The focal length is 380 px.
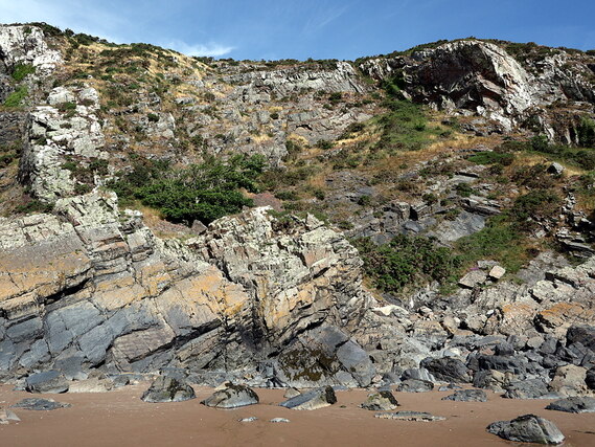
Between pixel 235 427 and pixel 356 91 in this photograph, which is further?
pixel 356 91

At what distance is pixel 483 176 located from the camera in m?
28.8

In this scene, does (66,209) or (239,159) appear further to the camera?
(239,159)

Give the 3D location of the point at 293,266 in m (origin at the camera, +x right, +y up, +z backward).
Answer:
(-0.17, -1.66, -14.65)

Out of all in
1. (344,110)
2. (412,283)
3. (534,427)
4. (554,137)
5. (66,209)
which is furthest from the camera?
(344,110)

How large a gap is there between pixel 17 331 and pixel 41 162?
15160mm

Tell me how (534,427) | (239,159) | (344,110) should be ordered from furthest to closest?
1. (344,110)
2. (239,159)
3. (534,427)

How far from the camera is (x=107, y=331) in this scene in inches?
447

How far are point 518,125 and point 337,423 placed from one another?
39.6 meters

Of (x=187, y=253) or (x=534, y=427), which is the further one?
(x=187, y=253)

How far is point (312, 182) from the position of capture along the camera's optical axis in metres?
29.6

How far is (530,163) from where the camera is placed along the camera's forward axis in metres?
29.0

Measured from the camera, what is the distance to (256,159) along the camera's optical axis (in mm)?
30406

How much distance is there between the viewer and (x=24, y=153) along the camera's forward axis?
24300 mm

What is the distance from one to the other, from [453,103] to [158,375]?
41.9m

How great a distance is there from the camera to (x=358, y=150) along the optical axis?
1379 inches

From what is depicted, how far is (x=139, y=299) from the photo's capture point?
1226cm

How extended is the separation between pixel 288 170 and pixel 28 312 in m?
23.0

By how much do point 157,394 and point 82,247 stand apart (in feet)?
21.9

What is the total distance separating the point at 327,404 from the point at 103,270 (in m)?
8.68

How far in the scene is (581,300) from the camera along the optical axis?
16229 mm

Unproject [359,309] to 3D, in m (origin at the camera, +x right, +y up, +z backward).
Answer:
(2.53, -3.54, -15.74)

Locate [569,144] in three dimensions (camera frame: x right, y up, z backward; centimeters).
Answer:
(2423, 700, -3483)
